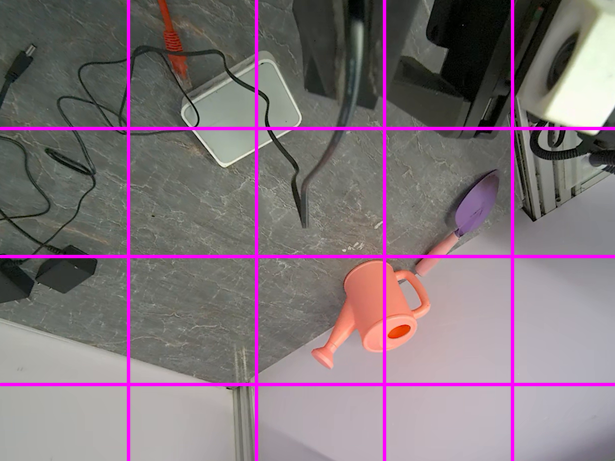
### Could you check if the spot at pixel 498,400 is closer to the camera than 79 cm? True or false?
true

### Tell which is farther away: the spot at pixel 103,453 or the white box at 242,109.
the spot at pixel 103,453

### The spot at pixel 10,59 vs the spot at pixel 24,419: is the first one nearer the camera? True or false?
true

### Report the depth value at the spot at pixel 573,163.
about 52.0 cm

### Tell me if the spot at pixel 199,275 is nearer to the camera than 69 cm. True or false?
true

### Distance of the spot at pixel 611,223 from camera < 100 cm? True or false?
true

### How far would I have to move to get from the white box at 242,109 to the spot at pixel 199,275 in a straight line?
about 25.7 cm

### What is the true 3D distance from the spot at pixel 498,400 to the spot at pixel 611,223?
about 34.6 cm

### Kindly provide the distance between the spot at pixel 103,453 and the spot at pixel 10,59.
about 49.1 cm

